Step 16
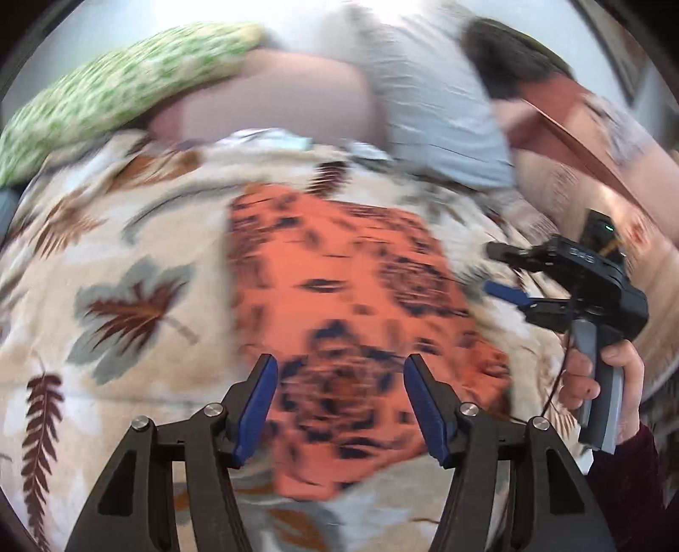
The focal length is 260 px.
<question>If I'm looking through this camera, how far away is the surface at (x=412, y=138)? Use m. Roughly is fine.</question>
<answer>0.41</answer>
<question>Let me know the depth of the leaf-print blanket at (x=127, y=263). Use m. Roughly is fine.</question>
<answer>0.22</answer>
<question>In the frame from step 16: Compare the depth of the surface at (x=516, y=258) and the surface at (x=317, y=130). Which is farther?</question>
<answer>surface at (x=317, y=130)</answer>
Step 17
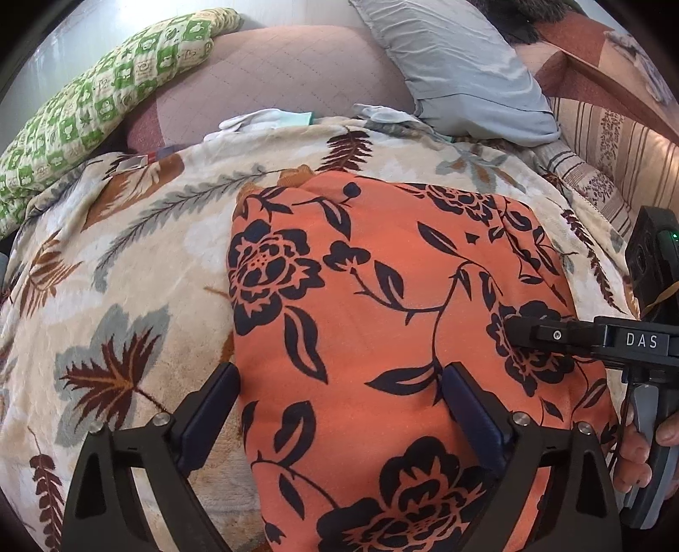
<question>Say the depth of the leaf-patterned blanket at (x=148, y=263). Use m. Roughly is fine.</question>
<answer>0.19</answer>
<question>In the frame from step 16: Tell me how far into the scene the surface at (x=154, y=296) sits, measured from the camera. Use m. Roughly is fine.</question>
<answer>0.21</answer>
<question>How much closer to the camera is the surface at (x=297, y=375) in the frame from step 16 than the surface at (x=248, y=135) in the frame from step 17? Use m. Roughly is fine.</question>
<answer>0.14</answer>
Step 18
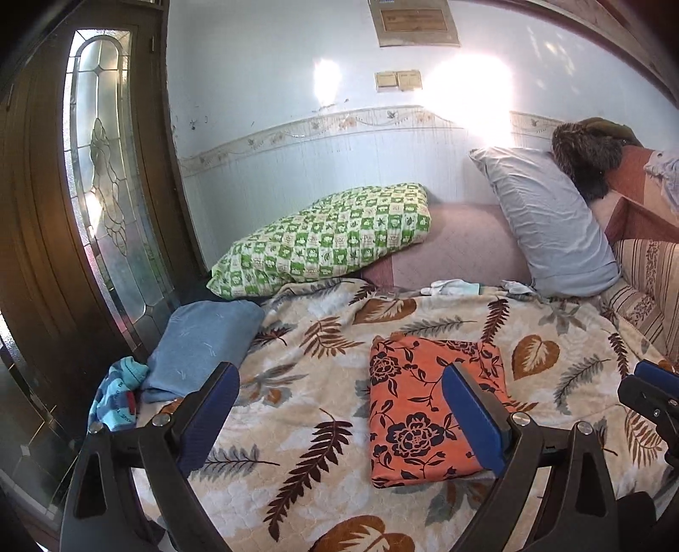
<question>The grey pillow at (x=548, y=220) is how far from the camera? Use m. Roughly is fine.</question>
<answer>0.55</answer>
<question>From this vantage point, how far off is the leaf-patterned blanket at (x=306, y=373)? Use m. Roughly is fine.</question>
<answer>0.51</answer>
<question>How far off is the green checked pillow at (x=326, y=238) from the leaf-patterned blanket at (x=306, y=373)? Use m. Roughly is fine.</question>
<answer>0.37</answer>
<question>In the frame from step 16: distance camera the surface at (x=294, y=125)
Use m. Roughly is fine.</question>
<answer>0.44</answer>
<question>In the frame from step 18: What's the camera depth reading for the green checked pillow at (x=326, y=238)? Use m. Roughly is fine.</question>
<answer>0.70</answer>
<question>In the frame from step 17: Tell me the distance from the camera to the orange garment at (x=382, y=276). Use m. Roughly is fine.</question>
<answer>0.13</answer>
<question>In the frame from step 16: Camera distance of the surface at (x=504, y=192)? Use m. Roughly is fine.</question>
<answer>0.53</answer>
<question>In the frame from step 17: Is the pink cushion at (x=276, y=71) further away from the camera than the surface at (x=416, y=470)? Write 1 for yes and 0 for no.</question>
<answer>1</answer>
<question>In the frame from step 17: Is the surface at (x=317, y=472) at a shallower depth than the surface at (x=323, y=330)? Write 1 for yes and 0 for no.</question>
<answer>1</answer>
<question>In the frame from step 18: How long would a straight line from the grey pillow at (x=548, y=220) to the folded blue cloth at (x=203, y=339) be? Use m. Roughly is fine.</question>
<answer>0.97</answer>
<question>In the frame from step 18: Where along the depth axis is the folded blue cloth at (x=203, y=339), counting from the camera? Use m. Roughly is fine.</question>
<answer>0.55</answer>
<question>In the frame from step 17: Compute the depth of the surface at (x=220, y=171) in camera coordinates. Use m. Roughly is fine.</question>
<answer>0.28</answer>
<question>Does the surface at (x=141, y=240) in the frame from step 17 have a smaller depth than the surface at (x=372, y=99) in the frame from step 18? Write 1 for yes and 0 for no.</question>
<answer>1</answer>
